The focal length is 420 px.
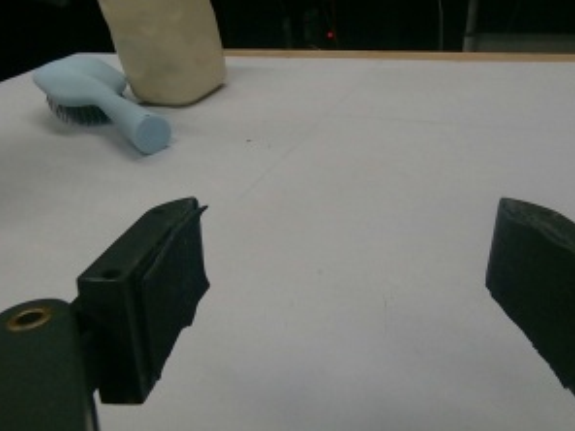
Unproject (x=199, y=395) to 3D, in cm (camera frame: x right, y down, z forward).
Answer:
(-3.3, 6.7, 16.0)

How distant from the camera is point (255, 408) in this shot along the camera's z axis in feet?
0.497

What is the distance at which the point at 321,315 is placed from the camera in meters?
0.181

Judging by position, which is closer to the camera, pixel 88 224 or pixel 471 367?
pixel 471 367

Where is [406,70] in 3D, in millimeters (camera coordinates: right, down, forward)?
(119, -144, 413)

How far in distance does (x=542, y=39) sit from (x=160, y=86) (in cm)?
151.2

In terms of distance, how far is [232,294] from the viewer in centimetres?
20.0

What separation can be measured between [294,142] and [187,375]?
19.7cm

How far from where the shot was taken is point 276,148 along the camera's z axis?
0.316m

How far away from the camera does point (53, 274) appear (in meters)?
0.234

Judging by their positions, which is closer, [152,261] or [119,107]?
[152,261]

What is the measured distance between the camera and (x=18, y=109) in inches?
19.24

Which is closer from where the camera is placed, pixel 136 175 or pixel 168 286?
pixel 168 286

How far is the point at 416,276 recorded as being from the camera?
0.624 feet

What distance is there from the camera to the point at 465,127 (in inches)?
11.79

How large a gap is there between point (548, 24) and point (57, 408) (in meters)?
1.750

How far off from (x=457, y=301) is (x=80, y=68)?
1.353 feet
